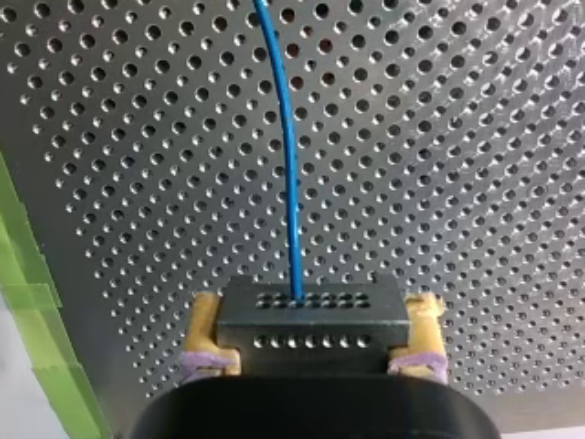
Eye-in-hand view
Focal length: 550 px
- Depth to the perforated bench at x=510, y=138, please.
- About 36.8 cm
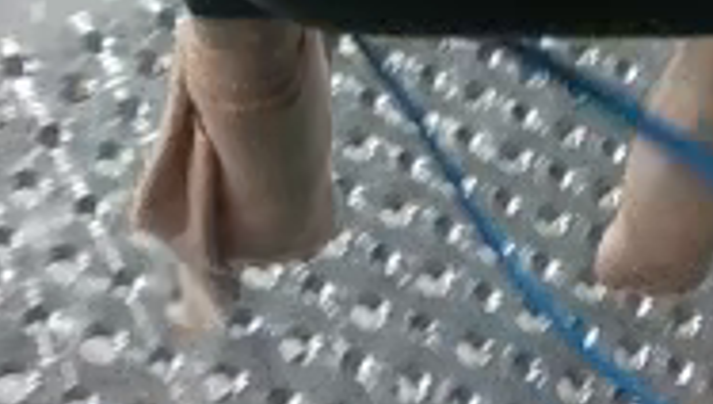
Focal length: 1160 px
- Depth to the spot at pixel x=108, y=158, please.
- About 28.4 cm
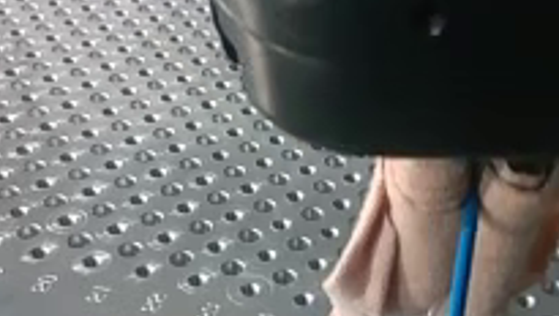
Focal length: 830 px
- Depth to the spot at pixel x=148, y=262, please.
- About 31.7 cm
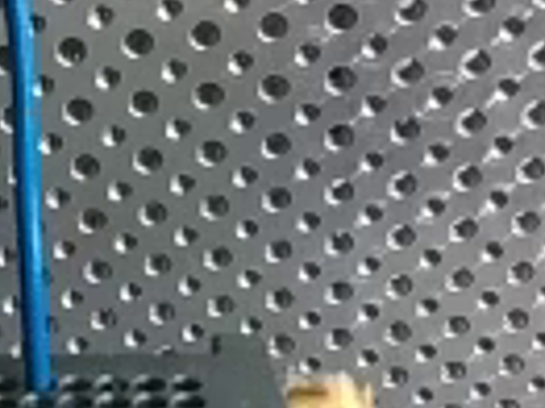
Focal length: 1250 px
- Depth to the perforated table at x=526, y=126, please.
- About 41.0 cm
